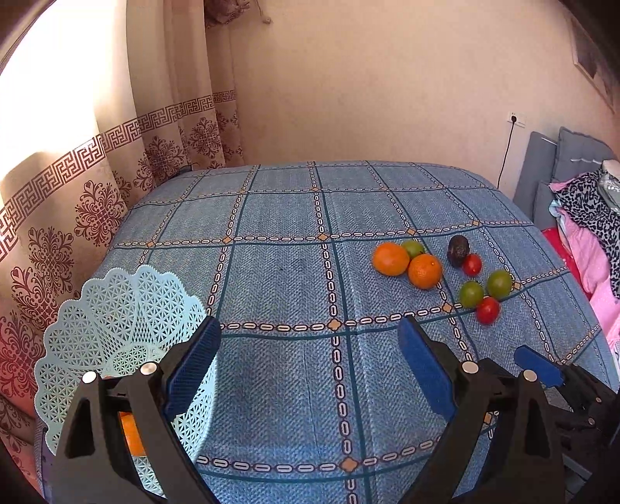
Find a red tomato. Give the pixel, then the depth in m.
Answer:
(472, 264), 0.242 m

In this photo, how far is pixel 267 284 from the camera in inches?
9.99

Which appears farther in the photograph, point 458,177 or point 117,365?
point 458,177

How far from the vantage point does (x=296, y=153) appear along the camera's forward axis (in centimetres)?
109.8

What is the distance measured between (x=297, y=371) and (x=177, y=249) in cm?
23.0

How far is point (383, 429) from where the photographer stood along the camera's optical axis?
14.1 cm

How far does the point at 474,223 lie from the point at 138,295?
46.8 centimetres

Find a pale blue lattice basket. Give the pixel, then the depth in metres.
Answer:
(116, 310), 0.190 metres

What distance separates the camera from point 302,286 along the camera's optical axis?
0.25 metres

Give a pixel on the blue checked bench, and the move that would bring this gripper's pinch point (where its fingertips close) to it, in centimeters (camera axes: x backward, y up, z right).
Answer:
(279, 279), offset (-13.0, 0.6, -3.0)

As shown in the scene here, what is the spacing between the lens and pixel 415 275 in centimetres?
23.5

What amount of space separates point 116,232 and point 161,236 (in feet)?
0.48

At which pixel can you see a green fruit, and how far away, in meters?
[414,247], 0.263 meters

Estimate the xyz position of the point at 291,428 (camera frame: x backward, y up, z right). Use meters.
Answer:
(-0.147, -0.134, -0.012)

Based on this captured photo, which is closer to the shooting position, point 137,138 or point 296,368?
point 296,368

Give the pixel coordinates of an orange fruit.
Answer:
[132,434]

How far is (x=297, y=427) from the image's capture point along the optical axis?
0.15 meters

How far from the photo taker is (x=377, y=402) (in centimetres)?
16.0

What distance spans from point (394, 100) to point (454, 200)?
828 mm

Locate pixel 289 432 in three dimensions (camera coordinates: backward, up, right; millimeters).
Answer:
(-144, -136, -14)

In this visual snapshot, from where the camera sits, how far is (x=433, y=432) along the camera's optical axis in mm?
131

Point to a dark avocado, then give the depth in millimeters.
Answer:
[458,250], 247 millimeters

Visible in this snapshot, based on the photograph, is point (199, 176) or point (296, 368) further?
point (199, 176)
